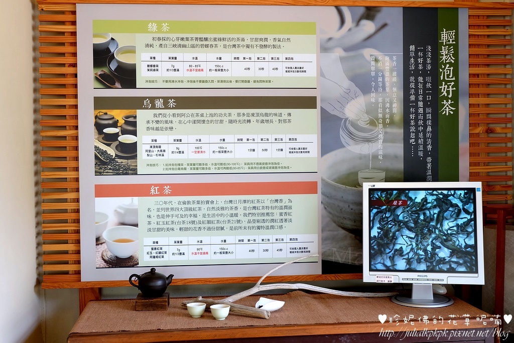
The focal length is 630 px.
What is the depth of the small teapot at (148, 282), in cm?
211.0
